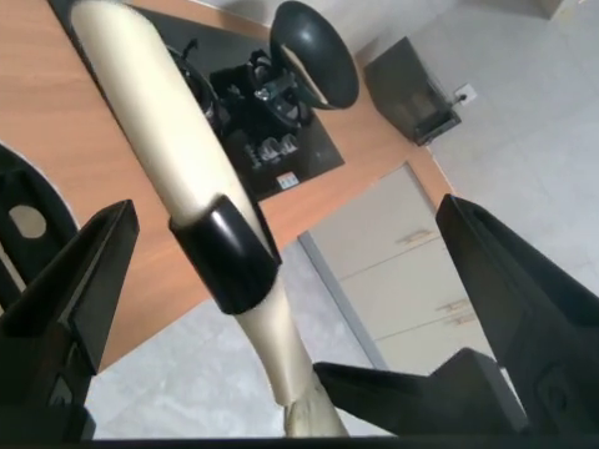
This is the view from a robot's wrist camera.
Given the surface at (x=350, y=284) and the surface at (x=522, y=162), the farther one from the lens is the surface at (x=350, y=284).
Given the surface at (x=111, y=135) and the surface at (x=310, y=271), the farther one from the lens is the surface at (x=310, y=271).
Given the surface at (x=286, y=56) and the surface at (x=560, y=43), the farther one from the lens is the surface at (x=560, y=43).
